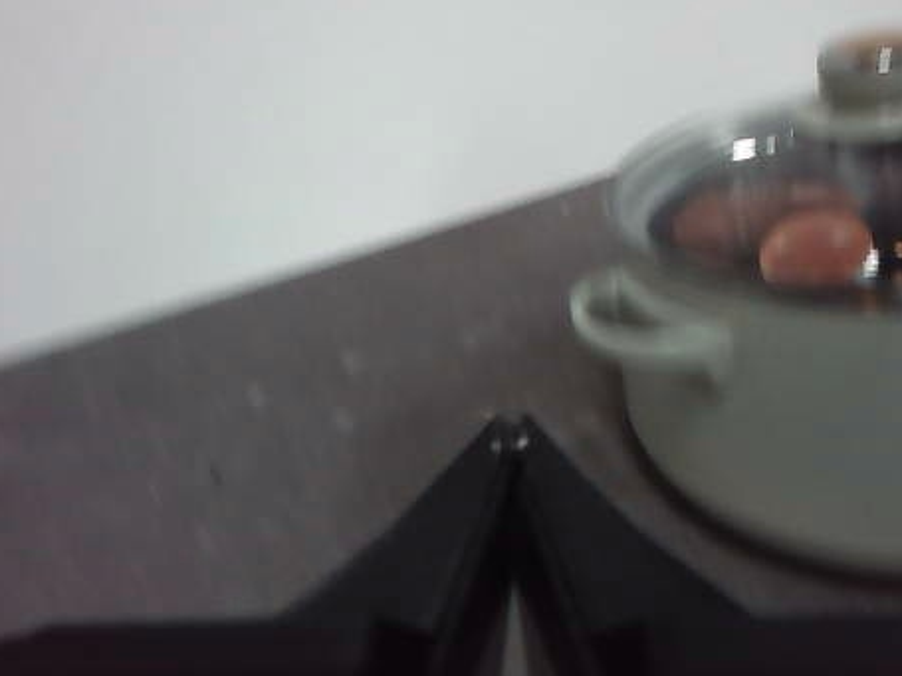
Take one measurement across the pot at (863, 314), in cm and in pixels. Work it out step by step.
Actual size ≈ 20.7 cm
Opposite edges: (850, 40), (850, 565)
Size in the image = 565 − 40 = 525 px
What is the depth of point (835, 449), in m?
0.32
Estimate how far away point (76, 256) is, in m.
0.73
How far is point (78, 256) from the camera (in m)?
0.73
